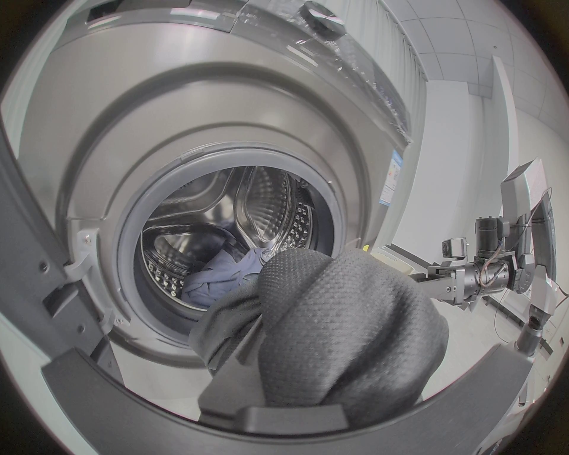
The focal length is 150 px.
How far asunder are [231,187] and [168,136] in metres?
0.309

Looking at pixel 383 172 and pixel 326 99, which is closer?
pixel 326 99

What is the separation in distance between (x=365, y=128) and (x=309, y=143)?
10.1 cm

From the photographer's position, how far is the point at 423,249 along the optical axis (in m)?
1.676

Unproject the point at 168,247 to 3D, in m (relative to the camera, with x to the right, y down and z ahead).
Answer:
(-0.337, 0.060, 0.383)

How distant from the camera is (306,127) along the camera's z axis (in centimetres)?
15.1

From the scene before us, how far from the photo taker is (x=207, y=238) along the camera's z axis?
0.435 metres

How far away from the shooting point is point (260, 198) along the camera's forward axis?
0.480 meters

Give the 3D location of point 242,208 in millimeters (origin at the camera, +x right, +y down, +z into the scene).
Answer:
(-122, -54, 438)

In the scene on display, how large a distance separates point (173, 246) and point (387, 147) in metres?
0.571

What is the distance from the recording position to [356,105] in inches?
6.11

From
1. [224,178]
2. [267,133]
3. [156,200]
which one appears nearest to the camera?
[156,200]

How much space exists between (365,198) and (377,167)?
58 millimetres

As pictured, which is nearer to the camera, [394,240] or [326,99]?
[326,99]

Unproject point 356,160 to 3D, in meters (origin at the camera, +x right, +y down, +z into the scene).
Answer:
(0.104, -0.097, 0.201)

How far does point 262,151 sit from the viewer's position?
0.135 m

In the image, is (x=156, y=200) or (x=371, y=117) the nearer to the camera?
(x=156, y=200)

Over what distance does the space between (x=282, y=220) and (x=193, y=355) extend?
45.6 cm

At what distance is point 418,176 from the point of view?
169.7 cm

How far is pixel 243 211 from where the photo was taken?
0.444 metres

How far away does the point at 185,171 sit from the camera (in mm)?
108

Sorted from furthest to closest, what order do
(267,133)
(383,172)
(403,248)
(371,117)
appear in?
(403,248) → (383,172) → (371,117) → (267,133)

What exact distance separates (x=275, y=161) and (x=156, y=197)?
112 millimetres
